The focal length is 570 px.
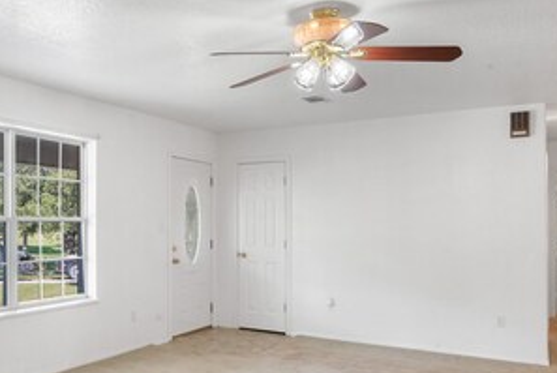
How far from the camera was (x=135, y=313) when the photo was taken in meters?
5.75

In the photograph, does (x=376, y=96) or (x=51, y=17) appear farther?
(x=376, y=96)

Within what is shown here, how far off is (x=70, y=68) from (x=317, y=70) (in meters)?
1.99

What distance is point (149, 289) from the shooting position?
597 cm

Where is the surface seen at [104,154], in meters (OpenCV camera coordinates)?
(-1.71, -0.32, 5.43)

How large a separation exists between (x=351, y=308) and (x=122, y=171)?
3011mm

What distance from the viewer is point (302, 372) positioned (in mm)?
5214

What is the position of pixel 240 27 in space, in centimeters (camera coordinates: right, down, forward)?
(-25, -95, 356)

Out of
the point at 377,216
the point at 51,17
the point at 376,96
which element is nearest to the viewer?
the point at 51,17

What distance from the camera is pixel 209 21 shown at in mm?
3435

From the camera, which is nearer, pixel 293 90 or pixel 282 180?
pixel 293 90

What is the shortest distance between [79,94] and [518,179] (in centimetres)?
431

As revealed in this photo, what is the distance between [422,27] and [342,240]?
11.3 feet

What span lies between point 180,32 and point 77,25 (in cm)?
63

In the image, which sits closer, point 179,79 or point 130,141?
point 179,79

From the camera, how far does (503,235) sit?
6.25 meters

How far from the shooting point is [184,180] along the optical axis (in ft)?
22.3

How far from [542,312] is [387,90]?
267cm

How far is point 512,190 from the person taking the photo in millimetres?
6249

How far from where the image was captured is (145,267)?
5921 millimetres

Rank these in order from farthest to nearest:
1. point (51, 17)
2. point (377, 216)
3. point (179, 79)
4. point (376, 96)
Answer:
point (377, 216)
point (376, 96)
point (179, 79)
point (51, 17)

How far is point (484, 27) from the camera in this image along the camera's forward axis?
3.86 meters

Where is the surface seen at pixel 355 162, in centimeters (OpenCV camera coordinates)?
(81, -26, 684)
